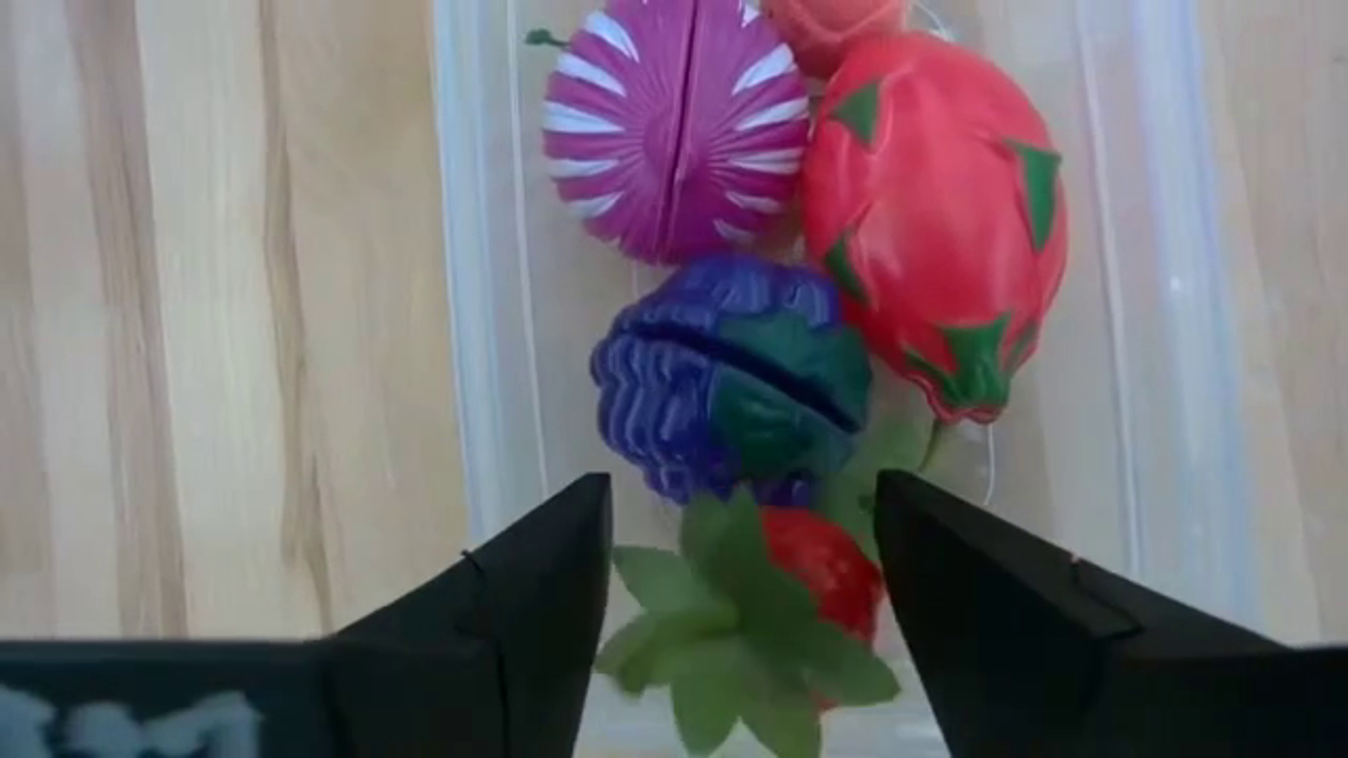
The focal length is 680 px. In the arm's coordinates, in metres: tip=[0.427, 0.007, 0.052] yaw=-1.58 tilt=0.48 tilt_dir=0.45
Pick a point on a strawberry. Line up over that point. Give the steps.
Strawberry: pixel (811, 580)
Spot straight below the gripper: (742, 498)
Error right in the picture ≈ 0.011 m
Error up in the picture ≈ -0.011 m
Picture right, in the arm's axes = (cos(yaw), sin(yaw)) = (cos(-1.58), sin(-1.58)) = (-0.009, -1.000)
Picture up, in the arm's axes = (-sin(yaw), cos(yaw)) = (1.000, -0.009)
Move = error right · picture right + error up · picture up = 0.011 · (-0.009, -1.000) + (-0.011) · (1.000, -0.009) = (-0.011, -0.011) m
Goal = tip + move = (0.427, 0.007) + (-0.011, -0.011) = (0.416, -0.004) m
Distance to move = √((-0.011)² + (-0.011)²) = 0.016 m
Lined up to begin with (within 0.02 m)? 0.016 < 0.02, so yes
